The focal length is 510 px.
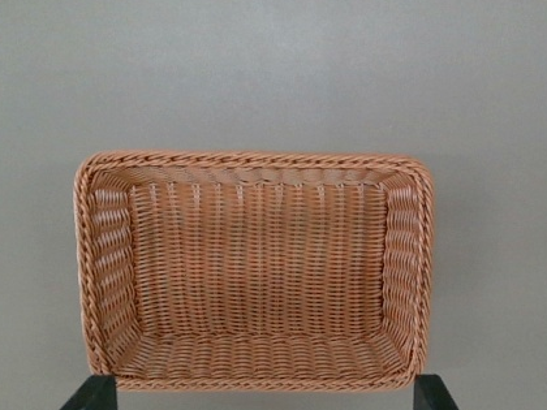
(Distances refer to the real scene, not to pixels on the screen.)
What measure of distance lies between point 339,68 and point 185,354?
0.35m

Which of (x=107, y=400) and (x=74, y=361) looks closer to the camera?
(x=107, y=400)

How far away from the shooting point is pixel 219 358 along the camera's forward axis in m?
0.55

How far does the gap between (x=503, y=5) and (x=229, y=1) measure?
0.913 feet

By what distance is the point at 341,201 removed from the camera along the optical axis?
0.54 meters

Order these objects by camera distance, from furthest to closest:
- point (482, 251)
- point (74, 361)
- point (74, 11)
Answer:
point (74, 361), point (482, 251), point (74, 11)

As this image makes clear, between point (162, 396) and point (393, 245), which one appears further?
point (162, 396)

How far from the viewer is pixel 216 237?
0.55 metres

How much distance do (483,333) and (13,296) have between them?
52.9cm

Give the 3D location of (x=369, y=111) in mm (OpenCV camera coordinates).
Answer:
(100, -98, 522)

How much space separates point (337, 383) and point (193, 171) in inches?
10.34

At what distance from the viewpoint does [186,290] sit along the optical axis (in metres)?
0.56

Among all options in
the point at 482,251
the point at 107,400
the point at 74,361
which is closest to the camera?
the point at 107,400

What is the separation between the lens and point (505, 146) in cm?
52.5

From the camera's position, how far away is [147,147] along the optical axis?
0.54 metres

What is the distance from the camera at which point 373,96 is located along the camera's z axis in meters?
0.52

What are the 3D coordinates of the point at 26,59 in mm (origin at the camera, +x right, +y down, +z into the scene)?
(-251, -149, 521)

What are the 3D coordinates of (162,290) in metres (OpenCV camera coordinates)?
(-0.122, 0.094, 0.564)

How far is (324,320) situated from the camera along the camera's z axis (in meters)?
0.57

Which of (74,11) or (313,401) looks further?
(313,401)

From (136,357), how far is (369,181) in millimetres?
314

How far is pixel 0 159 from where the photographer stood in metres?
0.54

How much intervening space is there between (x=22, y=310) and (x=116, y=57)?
29.7 centimetres
